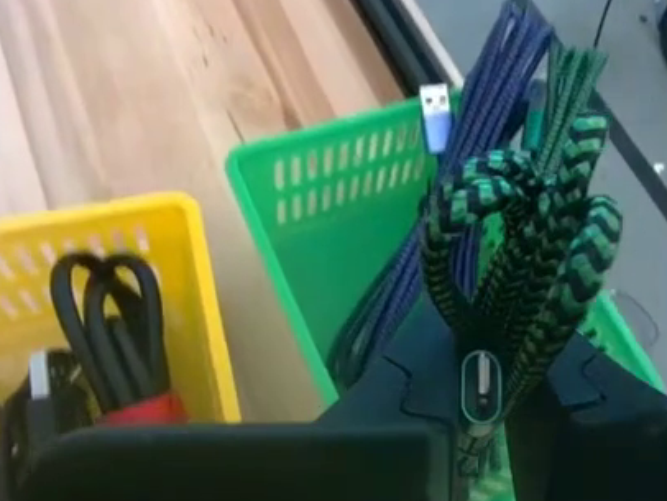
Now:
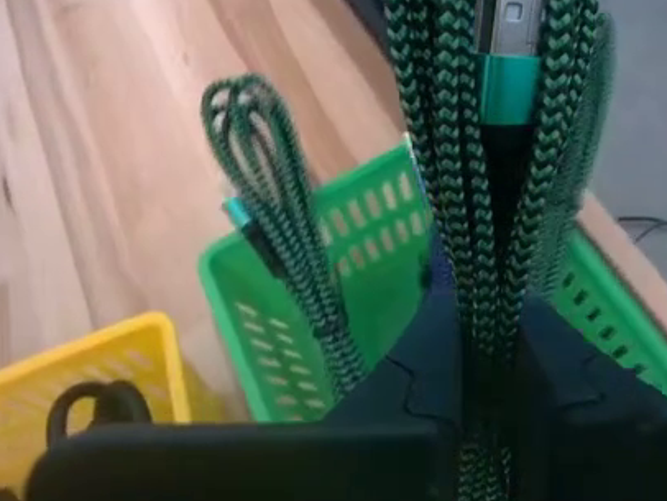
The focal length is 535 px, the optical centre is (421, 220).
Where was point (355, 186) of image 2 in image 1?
[368, 126]
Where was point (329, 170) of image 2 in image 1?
[309, 116]
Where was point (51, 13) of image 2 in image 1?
out of view
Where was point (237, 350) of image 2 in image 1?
[259, 239]
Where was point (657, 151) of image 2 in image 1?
hidden
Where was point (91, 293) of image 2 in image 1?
[48, 181]
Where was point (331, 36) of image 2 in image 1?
[319, 0]
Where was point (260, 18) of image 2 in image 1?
out of view
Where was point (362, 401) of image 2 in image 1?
on the gripper
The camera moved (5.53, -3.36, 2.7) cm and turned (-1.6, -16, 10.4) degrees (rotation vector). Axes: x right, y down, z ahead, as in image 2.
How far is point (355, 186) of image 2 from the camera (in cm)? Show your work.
Match in image 1: (368, 126)
Lens distortion: small
Without the rotation = (368, 126) rotated by (1.6, 16, -10.4) degrees = (500, 107)
Disparity in x = 500 - 355 = 145 px
Pixels from centre = 500 - 421 = 79 px
Depth = (focal length * move right - pixels from centre * move ahead) / disparity = (535 * 5.53 - 79 * 2.7) / 145 = (2958.55 - 213.3) / 145 = 2745.25 / 145 = 18.9 cm
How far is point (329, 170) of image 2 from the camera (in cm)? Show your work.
Match in image 1: (309, 116)
Lens distortion: small
Without the rotation = (309, 116) rotated by (1.6, 16, -10.4) degrees = (441, 111)
Disparity in x = 441 - 329 = 112 px
Pixels from centre = 441 - 421 = 20 px
Depth = (focal length * move right - pixels from centre * move ahead) / disparity = (535 * 5.53 - 20 * 2.7) / 112 = (2958.55 - 54) / 112 = 2904.55 / 112 = 25.9 cm
